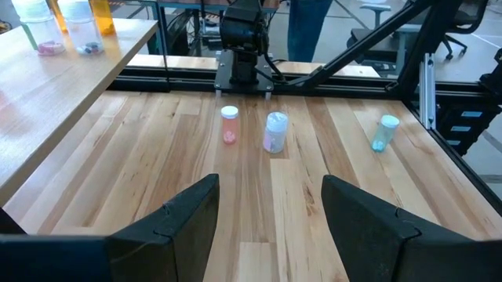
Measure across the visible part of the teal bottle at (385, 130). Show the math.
Physical span ~ 6.5 cm
Edges: (377, 151), (392, 116)
Span in pixels = sqrt((392 - 377)**2 + (151 - 116)**2) = 38 px
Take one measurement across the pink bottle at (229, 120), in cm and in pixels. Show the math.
Physical span ~ 6.5 cm
Edges: (229, 105), (230, 143)
Span in pixels = sqrt((230 - 229)**2 + (143 - 105)**2) = 38 px
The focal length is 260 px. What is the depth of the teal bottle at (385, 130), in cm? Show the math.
Distance = focal length * physical span / span in pixels = 260 * 6.5 / 38 = 44.5 cm
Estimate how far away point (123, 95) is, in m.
0.53
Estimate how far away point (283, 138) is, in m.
0.41
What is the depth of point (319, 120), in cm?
49.7
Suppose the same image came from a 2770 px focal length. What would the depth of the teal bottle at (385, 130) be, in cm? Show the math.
Distance = focal length * physical span / span in pixels = 2770 * 6.5 / 38 = 473.8 cm
